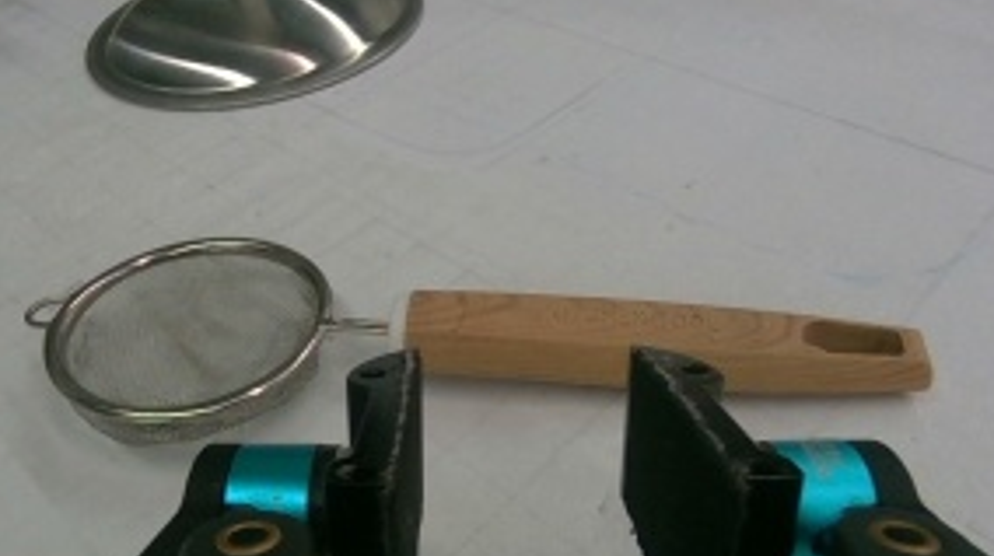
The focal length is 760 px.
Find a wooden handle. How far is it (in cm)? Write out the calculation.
Position in the image: (481, 333)
Opposite edges: (404, 330), (928, 361)
Span in pixels = √((928 − 404)² + (361 − 330)²) = 525 px
Physical span ≈ 11.6 cm
Depth = focal length × physical span / span in pixels = 760 × 11.6 / 525 = 16.8 cm
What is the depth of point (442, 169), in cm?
25.2
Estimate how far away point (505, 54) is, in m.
0.301
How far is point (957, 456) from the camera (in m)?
0.164
